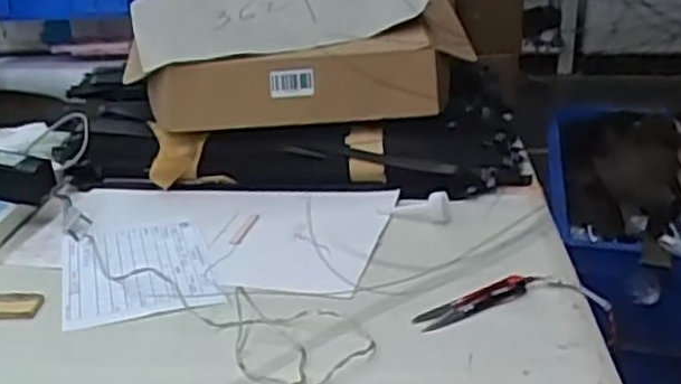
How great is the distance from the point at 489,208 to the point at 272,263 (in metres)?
0.255

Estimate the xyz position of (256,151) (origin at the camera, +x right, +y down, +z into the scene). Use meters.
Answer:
(-0.101, -0.049, 0.934)

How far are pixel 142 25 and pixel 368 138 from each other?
36.1cm

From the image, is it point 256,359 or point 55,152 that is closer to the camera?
point 256,359

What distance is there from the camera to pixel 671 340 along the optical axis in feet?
4.245

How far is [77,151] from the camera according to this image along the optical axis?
0.989 metres

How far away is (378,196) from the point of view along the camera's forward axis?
0.905m

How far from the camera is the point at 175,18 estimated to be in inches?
43.02

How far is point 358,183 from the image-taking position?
92.9 cm

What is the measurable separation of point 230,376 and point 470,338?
0.183 meters

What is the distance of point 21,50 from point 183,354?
44.21 inches

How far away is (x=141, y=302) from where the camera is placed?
681 mm

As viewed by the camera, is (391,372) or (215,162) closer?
(391,372)

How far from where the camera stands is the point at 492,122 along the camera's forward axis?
102.1 centimetres

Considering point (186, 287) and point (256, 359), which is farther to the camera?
point (186, 287)

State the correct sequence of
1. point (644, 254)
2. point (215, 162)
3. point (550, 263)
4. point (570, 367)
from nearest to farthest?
point (570, 367), point (550, 263), point (215, 162), point (644, 254)

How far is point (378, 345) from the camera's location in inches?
23.48

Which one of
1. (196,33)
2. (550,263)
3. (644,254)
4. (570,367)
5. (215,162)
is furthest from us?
(644,254)

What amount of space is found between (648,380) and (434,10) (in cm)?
69.4

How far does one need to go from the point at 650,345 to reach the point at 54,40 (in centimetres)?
119.4

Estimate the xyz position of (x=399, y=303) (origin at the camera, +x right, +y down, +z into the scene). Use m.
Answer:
(0.048, 0.093, 0.658)

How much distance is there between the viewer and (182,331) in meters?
0.625

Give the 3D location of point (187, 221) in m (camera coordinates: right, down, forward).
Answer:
(-0.170, 0.032, 0.853)
